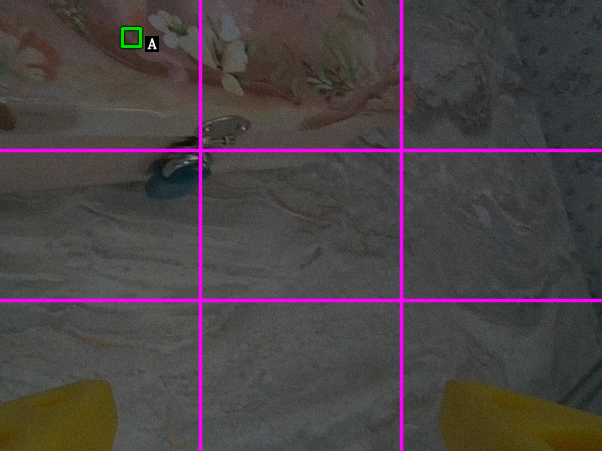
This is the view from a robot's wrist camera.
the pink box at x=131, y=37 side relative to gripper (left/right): Left.
